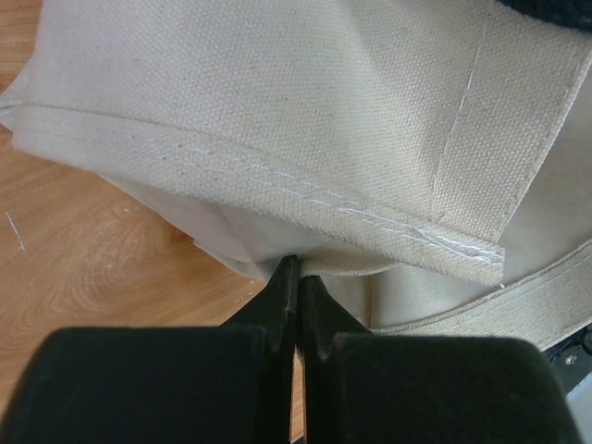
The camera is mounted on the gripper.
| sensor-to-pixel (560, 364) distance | 14.0 inches |
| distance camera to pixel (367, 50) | 3.7 inches |
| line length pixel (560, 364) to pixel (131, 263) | 15.8 inches |
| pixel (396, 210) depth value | 3.7 inches |
